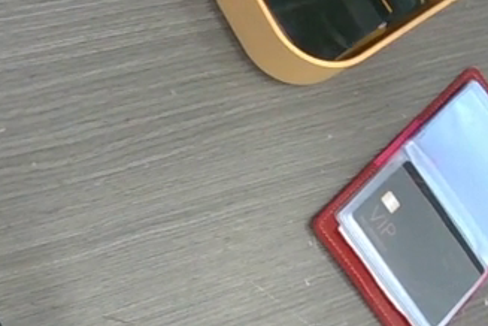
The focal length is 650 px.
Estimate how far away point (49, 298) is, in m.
0.320
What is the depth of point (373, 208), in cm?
36.6
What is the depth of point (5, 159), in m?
0.317
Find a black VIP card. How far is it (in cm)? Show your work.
Location: (400, 217)
Opposite edges: (377, 184), (462, 300)
Apparent size = sqrt((462 - 377)^2 + (300 - 184)^2) = 144 px
Actual size: about 8.7 cm
Depth = focal length * actual size / apparent size = 650 * 8.7 / 144 = 39.3 cm
